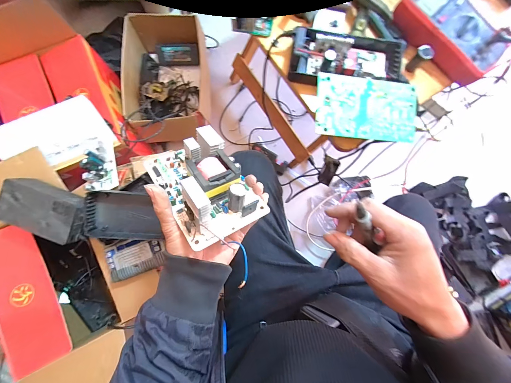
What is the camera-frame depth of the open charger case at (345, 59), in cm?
37.9
